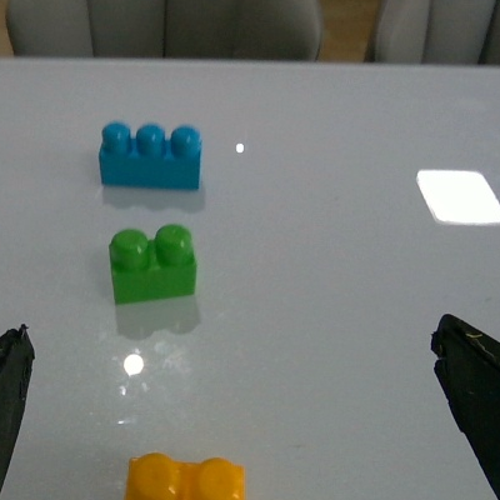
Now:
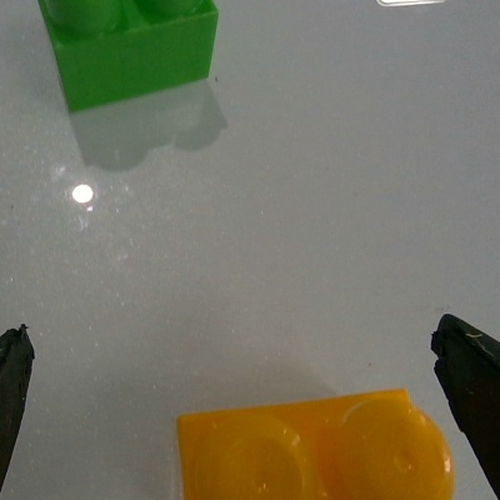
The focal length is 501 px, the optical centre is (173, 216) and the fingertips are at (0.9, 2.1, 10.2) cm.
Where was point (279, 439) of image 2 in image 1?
[167, 464]
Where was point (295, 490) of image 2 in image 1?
[167, 485]
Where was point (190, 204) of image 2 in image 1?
[169, 363]
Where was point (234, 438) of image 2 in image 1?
[147, 460]
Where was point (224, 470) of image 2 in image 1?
[139, 471]
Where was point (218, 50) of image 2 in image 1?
[200, 281]
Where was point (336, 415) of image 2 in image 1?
[198, 465]
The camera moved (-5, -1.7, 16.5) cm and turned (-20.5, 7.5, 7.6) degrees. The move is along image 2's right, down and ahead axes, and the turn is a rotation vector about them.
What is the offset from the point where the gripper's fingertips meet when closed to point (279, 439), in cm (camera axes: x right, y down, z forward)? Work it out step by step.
In image 1: (167, 464)
Lens distortion: small
Corrected for the turn = (167, 464) rotated by (20.5, -7.5, -7.6) degrees = (123, 271)
Disparity in y = 271 - 439 = -168 px
Pixels from centre = 271 - 216 = 55 px
Depth = (focal length · move down - pixels from centre · move ahead) / disparity = (501 · (-1.7) - 55 · 16.5) / (-168) = (-851.7 - 907.5) / (-168) = -1759.2 / (-168) = 10.5 cm
Right of the camera = (x - centre x) · depth / focal length = (279 - 173) · 10.5 / 501 = 2.2 cm
Down from the camera = (y - centre y) · depth / focal length = (439 - 216) · 10.5 / 501 = 4.7 cm
From the fingertips = (right, down, depth) - fingertips = (2.2, 4.7, 10.5) - (0.9, 2.1, 10.2) = (1.3, 2.6, 0.3) cm
Between the fingers? no
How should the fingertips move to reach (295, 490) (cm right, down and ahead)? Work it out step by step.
In image 1: (167, 485)
Lens distortion: small
Corrected for the turn = (167, 485) rotated by (20.5, -7.5, -7.6) degrees = (126, 288)
Disparity in y = 288 - 490 = -202 px
Pixels from centre = 288 - 216 = 72 px
Depth = (focal length · move down - pixels from centre · move ahead) / disparity = (501 · (-1.7) - 72 · 16.5) / (-202) = (-851.7 - 1188) / (-202) = -2039.7 / (-202) = 10.1 cm
Right of the camera = (x - centre x) · depth / focal length = (295 - 173) · 10.1 / 501 = 2.5 cm
Down from the camera = (y - centre y) · depth / focal length = (490 - 216) · 10.1 / 501 = 5.5 cm
From the fingertips = (right, down, depth) - fingertips = (2.5, 5.5, 10.1) - (0.9, 2.1, 10.2) = (1.6, 3.4, -0.1) cm
Between the fingers? no
